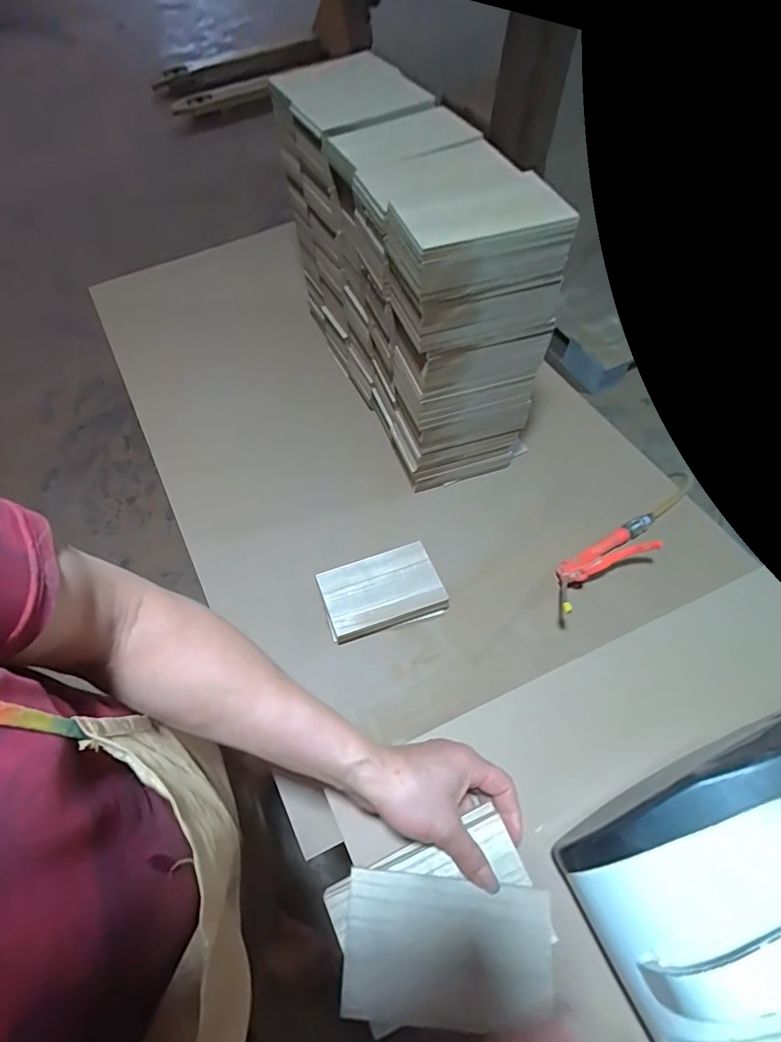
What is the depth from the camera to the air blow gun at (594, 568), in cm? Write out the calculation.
Edge pixels: (558, 598), (653, 519)
True size across the line of sight: about 17.3 cm
Apparent size = sqrt((653 - 558)^2 + (598 - 519)^2) = 124 px
Focal length: about 510 px
Depth = focal length * true size / apparent size = 510 * 17.3 / 124 = 71.2 cm
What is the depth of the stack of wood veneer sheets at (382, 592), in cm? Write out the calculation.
Edge pixels: (325, 611), (437, 574)
True size across the line of sight: about 16.6 cm
Apparent size = sqrt((437 - 325)^2 + (611 - 574)^2) = 118 px
Depth = focal length * true size / apparent size = 510 * 16.6 / 118 = 71.7 cm
